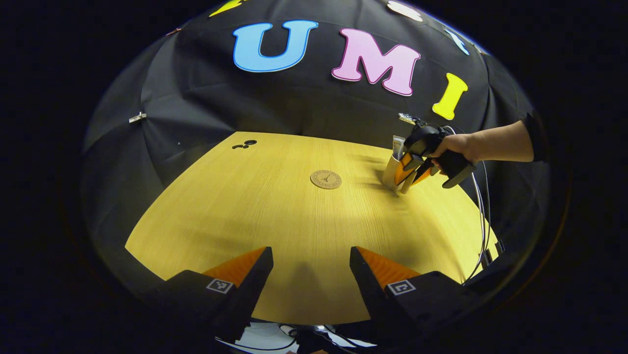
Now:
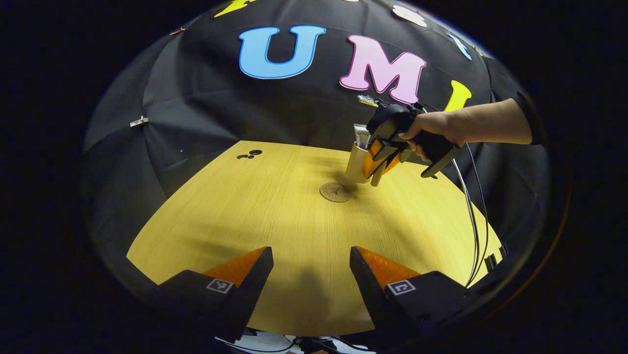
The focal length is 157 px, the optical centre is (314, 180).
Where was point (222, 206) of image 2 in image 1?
[216, 194]
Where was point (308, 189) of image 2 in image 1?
[298, 177]
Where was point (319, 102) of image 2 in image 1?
[312, 92]
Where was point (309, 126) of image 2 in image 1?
[302, 116]
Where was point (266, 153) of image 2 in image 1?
[261, 143]
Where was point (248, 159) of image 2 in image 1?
[243, 148]
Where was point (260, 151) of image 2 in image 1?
[255, 141]
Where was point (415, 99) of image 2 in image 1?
[409, 90]
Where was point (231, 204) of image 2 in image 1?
[225, 192]
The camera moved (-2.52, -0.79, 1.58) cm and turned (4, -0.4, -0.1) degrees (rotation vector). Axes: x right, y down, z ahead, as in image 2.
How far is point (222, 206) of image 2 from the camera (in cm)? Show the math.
In image 1: (216, 194)
Lens distortion: too large to triangulate
Estimated depth ≈ 31.3 cm
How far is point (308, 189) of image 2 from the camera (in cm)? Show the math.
In image 1: (298, 177)
Lens distortion: small
With the camera's turn undone = (298, 177) rotated by (-4, 0.4, 0.1) degrees = (299, 188)
Shift in x = 299 − 308 = -9 px, too small to triangulate
Estimated depth ≈ 42.4 cm
